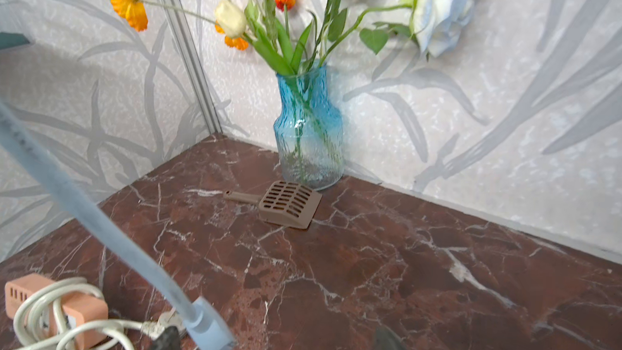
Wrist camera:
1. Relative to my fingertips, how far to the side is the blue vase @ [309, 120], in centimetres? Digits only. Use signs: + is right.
5.6
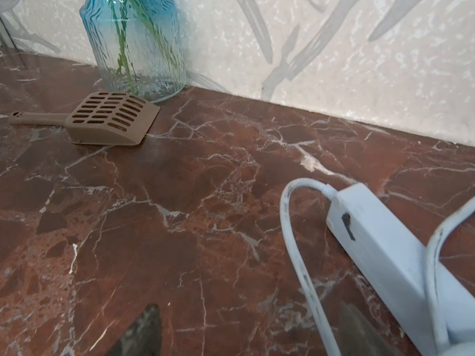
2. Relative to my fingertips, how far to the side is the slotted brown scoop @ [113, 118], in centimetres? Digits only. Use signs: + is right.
-17.0
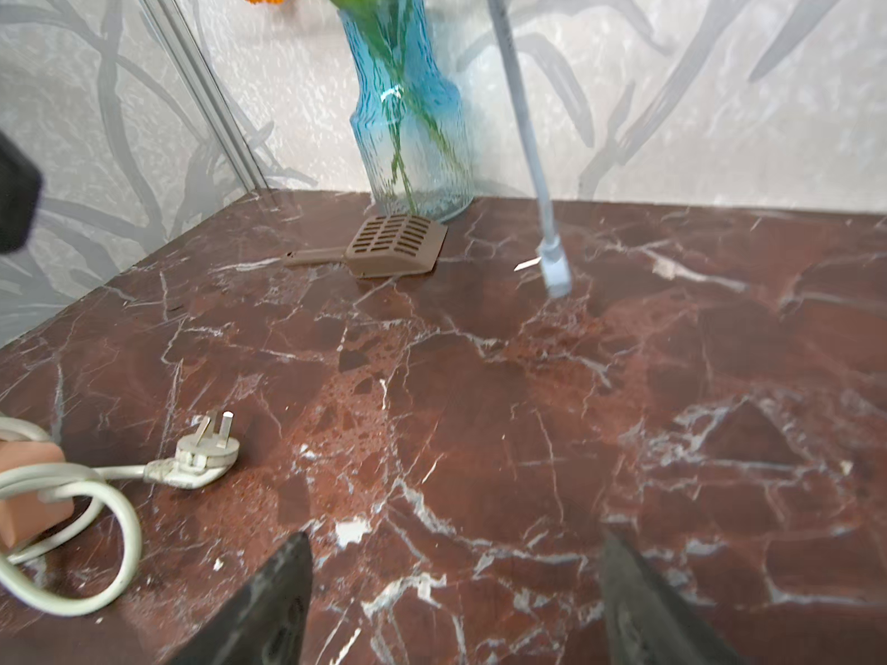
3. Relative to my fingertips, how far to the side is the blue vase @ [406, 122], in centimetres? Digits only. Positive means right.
-5.2
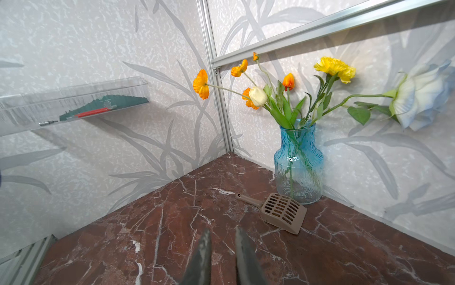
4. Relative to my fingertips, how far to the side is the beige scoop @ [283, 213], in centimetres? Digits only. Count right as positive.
14.8
